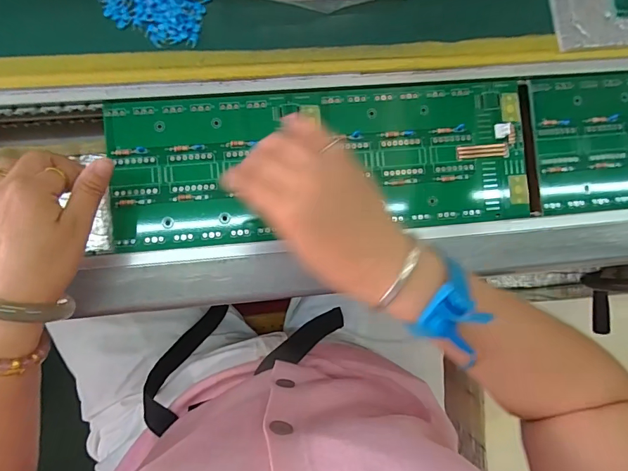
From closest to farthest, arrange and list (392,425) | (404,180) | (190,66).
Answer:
(392,425)
(190,66)
(404,180)

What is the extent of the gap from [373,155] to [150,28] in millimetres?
208

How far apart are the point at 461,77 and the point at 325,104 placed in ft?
0.40

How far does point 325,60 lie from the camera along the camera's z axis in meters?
0.34

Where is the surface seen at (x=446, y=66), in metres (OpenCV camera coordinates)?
(0.112, -0.145, 0.353)

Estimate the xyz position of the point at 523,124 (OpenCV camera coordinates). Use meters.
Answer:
(0.186, -0.099, 0.371)

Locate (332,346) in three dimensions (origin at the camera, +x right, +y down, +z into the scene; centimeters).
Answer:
(2.0, 12.3, 45.3)

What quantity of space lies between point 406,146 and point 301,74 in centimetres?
10.9

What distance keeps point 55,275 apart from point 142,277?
0.07 m

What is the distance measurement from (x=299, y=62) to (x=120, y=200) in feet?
0.61

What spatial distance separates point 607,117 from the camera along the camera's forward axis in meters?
0.38

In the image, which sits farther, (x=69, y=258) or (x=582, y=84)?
(x=582, y=84)

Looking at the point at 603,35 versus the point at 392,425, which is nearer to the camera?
the point at 392,425

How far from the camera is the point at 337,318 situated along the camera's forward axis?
19.07 inches

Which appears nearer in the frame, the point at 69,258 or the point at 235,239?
the point at 69,258

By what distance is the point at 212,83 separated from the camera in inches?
13.10

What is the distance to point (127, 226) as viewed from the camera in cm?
32.7

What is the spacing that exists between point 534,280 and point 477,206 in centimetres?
41.0

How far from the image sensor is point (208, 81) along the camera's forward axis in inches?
13.05

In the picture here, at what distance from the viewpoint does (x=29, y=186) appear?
10.05 inches

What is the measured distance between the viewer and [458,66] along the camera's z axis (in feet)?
1.17

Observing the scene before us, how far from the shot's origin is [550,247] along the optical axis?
36.4cm

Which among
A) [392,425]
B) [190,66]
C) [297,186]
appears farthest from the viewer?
[190,66]
